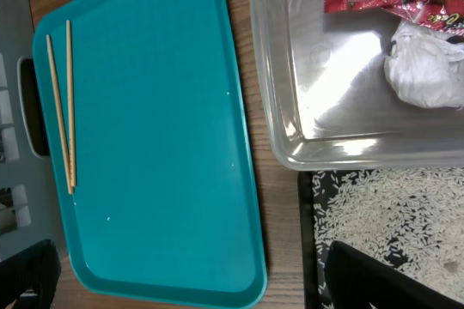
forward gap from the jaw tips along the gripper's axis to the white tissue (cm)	14
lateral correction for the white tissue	right
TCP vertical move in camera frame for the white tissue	up
